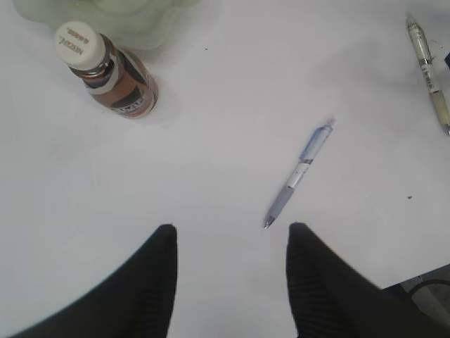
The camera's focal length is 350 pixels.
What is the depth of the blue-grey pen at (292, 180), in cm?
40.8
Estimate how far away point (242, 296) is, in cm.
39.8
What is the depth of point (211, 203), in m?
0.403
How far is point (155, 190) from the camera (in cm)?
40.3
